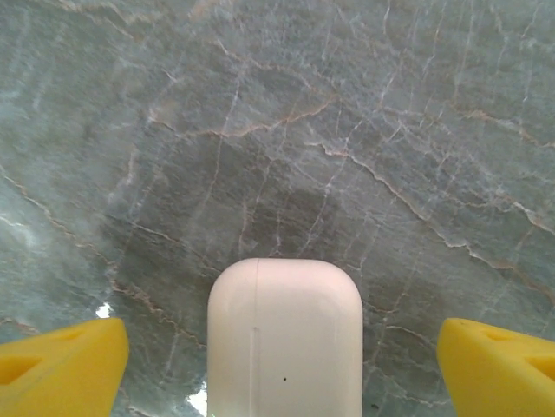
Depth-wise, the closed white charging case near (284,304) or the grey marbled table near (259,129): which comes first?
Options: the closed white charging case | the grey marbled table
the closed white charging case
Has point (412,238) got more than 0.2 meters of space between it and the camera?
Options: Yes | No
No
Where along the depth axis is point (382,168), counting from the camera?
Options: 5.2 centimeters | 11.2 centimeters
11.2 centimeters
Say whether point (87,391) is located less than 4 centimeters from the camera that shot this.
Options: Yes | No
No
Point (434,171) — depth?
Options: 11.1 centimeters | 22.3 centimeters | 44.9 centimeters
11.1 centimeters
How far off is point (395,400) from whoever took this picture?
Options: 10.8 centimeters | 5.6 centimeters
10.8 centimeters
